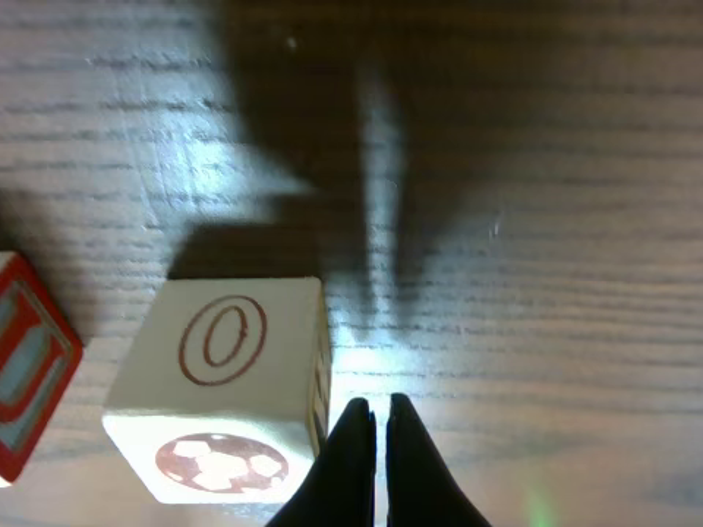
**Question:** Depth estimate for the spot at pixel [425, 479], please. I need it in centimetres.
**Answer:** 6 centimetres.

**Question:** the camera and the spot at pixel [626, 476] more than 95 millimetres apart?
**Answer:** Yep

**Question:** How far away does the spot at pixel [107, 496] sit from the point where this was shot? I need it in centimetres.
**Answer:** Approximately 15 centimetres.

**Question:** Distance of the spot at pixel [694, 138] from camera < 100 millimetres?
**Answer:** Yep

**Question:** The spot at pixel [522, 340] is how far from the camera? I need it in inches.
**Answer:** It's roughly 4 inches from the lens.

